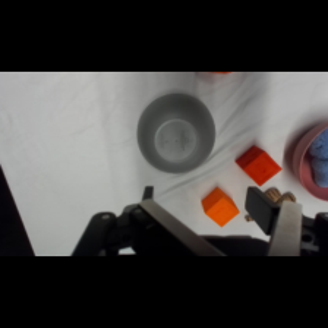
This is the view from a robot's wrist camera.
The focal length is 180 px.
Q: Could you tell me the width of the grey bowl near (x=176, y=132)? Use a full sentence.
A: Measured across, the grey bowl near (x=176, y=132) comes to 6.1 in.
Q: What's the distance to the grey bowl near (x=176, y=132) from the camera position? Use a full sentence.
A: The estimated depth of the grey bowl near (x=176, y=132) from the camera is 13.3 in.
